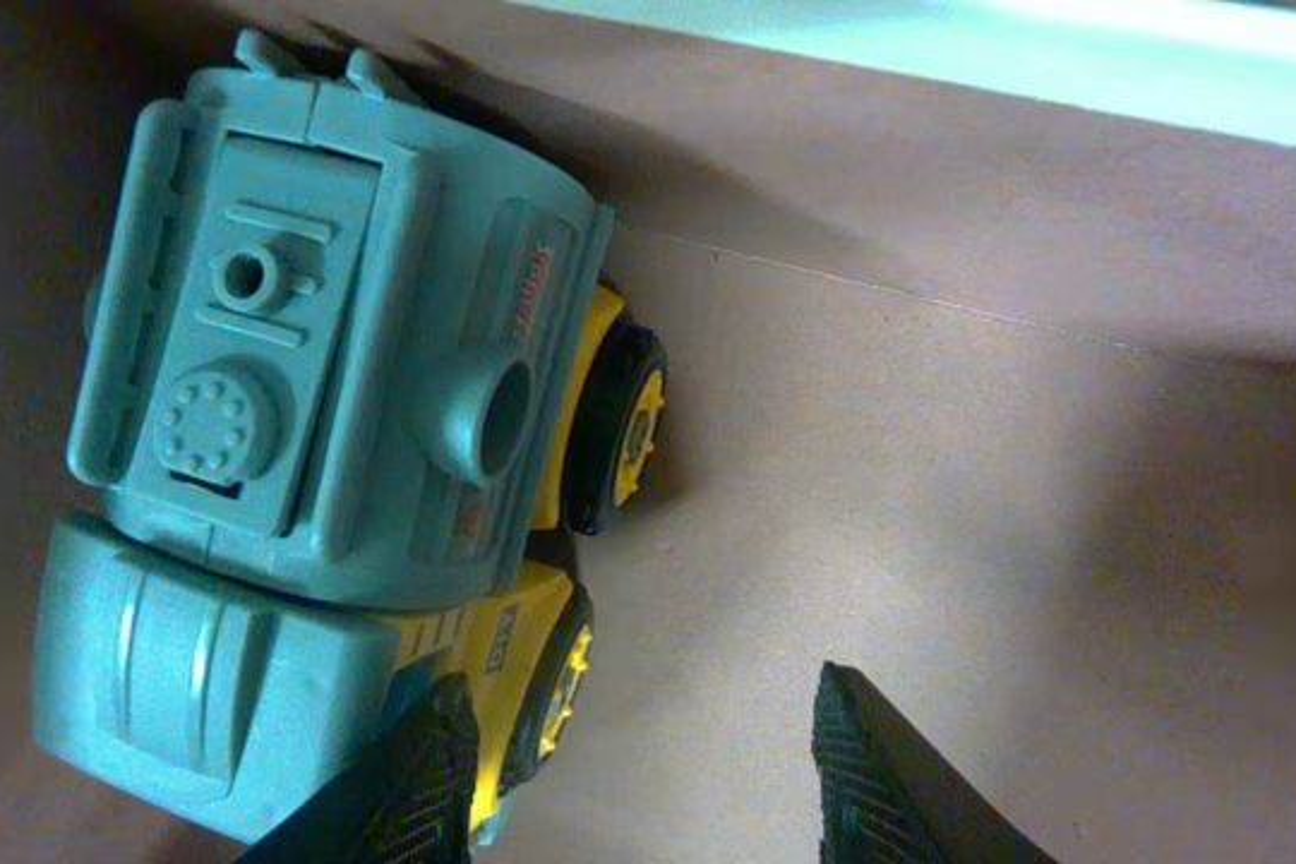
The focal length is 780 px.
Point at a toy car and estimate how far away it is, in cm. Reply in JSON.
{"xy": [373, 397], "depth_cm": 7.3}
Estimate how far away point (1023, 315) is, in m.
0.13
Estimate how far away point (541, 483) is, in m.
0.10
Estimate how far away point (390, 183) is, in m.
0.07
